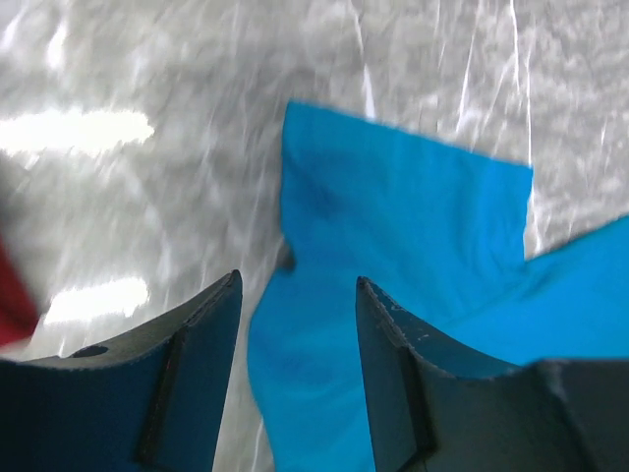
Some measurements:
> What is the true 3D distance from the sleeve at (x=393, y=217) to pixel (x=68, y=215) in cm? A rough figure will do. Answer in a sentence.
It's about 17 cm.
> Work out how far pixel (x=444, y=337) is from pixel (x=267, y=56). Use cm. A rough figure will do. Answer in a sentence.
My estimate is 15 cm.
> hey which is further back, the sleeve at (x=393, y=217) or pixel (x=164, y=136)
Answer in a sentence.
My answer is the sleeve at (x=393, y=217).
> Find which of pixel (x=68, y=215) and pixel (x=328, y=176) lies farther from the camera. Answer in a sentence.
Pixel (x=328, y=176) is the farther one.
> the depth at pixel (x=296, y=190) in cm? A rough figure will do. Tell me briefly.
21 cm, roughly.
